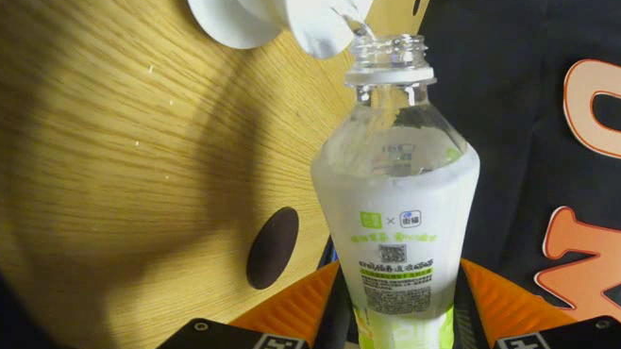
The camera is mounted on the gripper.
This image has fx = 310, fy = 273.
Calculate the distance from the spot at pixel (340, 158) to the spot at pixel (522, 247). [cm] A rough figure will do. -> 48 cm.
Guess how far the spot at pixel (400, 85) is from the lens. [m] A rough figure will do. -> 0.08 m.
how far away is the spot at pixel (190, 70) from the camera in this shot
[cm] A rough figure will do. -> 13 cm.
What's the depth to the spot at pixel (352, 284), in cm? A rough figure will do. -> 11 cm.
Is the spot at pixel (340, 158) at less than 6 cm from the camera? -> No.
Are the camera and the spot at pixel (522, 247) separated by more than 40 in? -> No.
